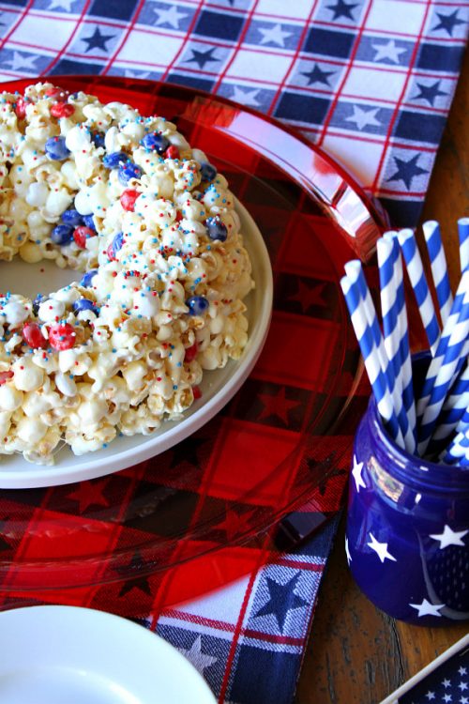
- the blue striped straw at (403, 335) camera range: 697mm
